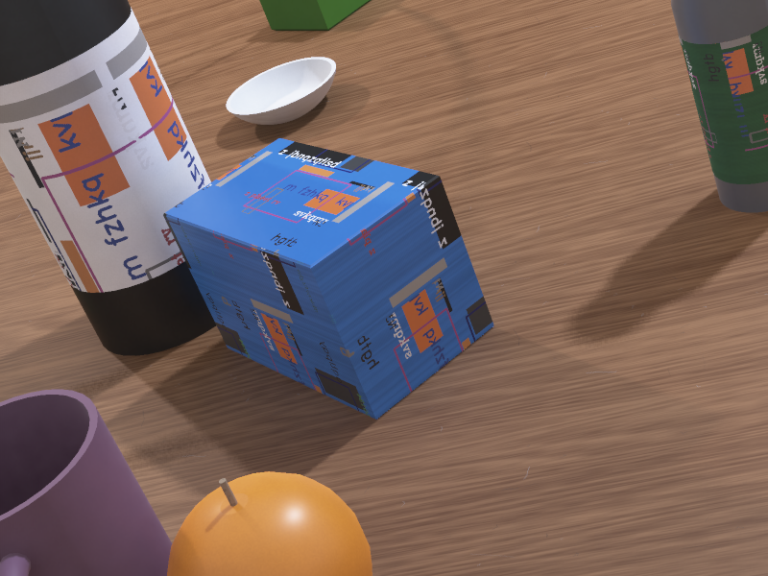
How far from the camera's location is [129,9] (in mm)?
651

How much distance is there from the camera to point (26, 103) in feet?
2.049

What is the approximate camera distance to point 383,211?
558mm

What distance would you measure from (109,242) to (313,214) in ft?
0.434

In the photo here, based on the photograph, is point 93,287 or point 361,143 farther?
point 361,143

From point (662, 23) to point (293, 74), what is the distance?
0.836 ft

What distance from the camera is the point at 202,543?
44.3 centimetres

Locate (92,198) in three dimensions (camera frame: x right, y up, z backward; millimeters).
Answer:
(-138, 43, -649)

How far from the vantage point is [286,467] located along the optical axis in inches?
22.50

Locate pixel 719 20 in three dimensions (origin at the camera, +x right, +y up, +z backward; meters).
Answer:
(0.139, 0.111, -0.566)

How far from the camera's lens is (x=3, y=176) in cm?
99.9

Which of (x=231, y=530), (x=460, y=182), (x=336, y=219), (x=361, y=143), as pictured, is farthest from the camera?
(x=361, y=143)

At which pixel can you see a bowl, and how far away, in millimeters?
(282, 91), 932 millimeters

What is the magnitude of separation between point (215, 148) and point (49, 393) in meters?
0.426

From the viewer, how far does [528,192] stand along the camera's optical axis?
702 mm

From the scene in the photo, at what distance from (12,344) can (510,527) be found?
14.56 inches

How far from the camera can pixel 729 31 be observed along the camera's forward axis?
0.568 m

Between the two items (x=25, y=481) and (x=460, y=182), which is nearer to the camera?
(x=25, y=481)
